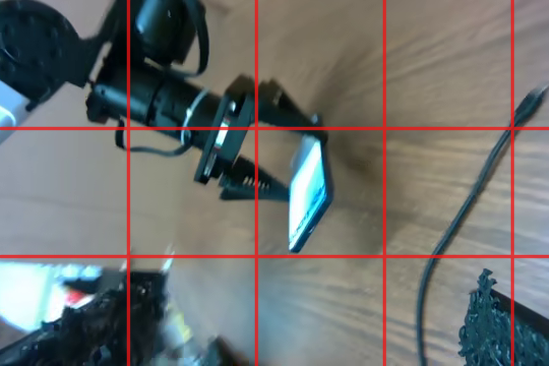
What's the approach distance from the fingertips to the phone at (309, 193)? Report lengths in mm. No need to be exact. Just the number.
184
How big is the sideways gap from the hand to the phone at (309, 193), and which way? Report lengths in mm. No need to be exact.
left by 3
